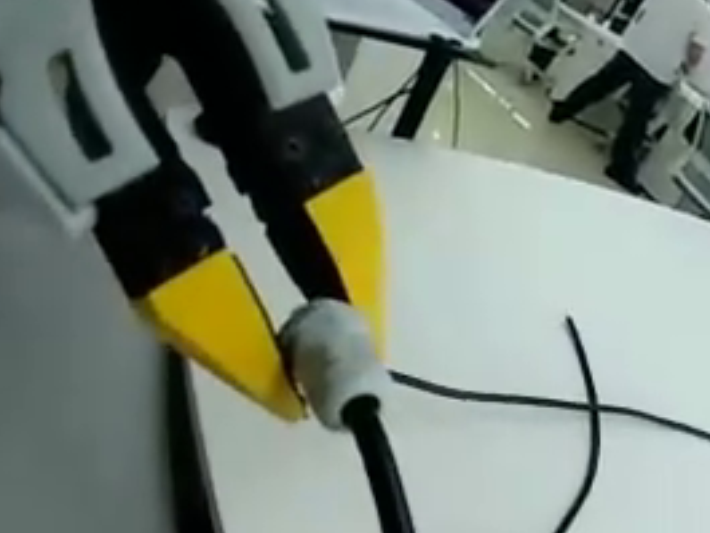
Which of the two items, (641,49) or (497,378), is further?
(641,49)

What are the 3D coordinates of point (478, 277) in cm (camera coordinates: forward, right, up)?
(51.4, 11.3, -0.9)

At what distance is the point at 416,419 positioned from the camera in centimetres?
36.0

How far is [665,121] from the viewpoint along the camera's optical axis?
3503mm

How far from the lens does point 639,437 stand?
42.2 centimetres

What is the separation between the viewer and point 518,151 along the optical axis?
3.305m

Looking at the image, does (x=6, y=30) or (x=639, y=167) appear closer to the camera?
(x=6, y=30)

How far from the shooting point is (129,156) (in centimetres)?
11.3

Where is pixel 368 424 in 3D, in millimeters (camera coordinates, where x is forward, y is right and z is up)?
(119, 3, -34)

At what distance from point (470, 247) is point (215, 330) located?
1.492 feet

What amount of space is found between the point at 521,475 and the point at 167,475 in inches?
8.99

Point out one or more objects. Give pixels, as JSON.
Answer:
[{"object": "cable", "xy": [384, 494]}]

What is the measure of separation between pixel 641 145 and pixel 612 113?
69.1cm

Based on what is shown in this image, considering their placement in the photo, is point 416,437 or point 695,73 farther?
point 695,73

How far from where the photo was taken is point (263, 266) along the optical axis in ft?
1.390

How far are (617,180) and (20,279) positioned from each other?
12.992 ft

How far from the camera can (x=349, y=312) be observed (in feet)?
0.449

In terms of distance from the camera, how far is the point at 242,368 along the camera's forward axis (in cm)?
12.5
